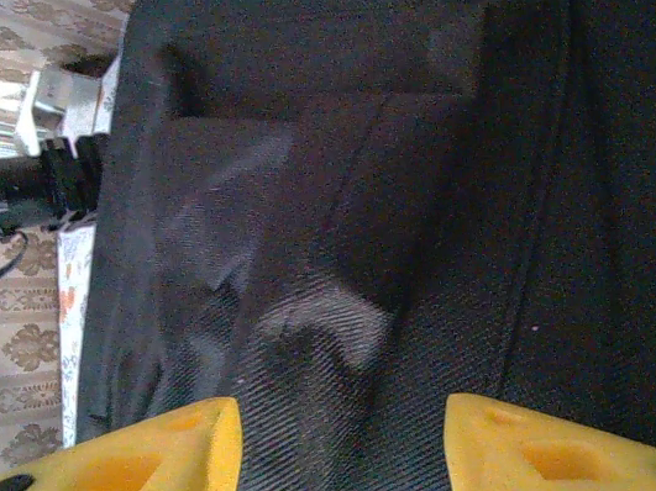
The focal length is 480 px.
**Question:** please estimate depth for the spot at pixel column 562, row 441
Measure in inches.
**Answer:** 2.8 in

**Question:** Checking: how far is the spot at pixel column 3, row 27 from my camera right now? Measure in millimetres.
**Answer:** 558 mm

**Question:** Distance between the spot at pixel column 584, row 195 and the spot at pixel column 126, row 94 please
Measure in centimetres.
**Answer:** 22.1 cm

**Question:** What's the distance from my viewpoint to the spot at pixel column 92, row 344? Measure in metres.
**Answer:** 0.244 m

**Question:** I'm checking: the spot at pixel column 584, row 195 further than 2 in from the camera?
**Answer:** yes

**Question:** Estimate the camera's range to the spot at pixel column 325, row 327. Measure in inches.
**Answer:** 4.3 in

